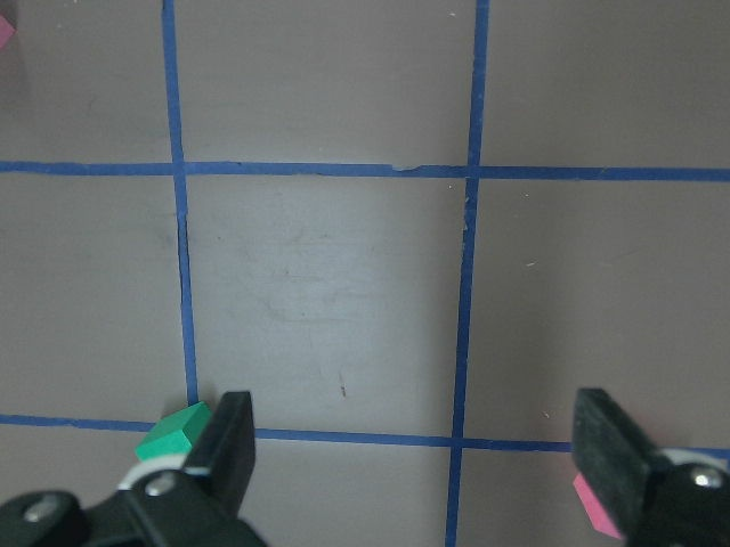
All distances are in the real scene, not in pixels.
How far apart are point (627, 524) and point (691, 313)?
388 millimetres

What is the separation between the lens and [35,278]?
469 millimetres

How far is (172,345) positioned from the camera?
18.68 inches

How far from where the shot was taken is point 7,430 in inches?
19.90

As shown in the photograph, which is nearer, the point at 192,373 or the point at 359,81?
the point at 359,81

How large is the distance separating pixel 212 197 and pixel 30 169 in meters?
0.158

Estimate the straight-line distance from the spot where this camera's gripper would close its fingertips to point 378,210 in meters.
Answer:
0.290

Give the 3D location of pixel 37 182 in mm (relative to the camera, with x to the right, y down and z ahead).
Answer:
(-285, -75, 450)

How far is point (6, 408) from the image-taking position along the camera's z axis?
0.500 m

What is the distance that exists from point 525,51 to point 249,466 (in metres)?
0.370

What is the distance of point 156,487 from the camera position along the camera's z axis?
3.81 inches

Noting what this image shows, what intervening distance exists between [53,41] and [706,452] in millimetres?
643

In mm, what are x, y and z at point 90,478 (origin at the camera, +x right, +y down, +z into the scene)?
(-273, 198, 511)

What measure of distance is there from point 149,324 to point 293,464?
18.2cm

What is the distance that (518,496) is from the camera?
483 mm

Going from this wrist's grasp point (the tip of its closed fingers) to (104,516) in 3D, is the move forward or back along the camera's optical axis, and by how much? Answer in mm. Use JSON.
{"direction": "back", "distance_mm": 61}

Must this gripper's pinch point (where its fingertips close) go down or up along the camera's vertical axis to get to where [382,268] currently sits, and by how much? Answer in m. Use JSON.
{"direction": "up", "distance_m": 0.042}

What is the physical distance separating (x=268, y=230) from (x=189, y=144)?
94 mm

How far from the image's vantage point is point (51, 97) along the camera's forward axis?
43.3cm

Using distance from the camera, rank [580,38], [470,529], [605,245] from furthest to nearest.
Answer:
[470,529]
[605,245]
[580,38]

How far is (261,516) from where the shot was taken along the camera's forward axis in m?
0.507

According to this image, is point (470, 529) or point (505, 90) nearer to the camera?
point (505, 90)

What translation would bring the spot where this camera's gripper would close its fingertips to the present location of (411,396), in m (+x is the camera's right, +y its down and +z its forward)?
(0.021, 0.070, 0.310)

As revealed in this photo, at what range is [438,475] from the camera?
48.4 cm

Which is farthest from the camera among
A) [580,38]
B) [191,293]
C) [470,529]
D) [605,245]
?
[470,529]

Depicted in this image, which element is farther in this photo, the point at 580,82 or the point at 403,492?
the point at 403,492

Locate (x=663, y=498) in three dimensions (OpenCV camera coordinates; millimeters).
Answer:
(52, 41, 96)
